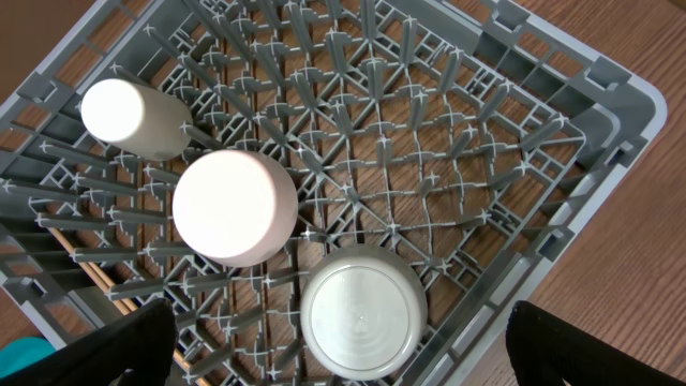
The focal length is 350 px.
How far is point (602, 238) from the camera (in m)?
0.352
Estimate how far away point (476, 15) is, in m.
0.395
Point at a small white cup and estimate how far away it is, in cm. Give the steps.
Pixel: (134, 117)
Endpoints: (125, 149), (148, 88)
Size in the image = √((148 − 125)² + (149 − 88)²) = 65 px
Real size ≈ 6.1 cm
Distance from the camera = focal length × real size ÷ size in the image = 350 × 6.1 ÷ 65 = 32.8 cm
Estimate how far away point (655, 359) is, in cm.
33.0
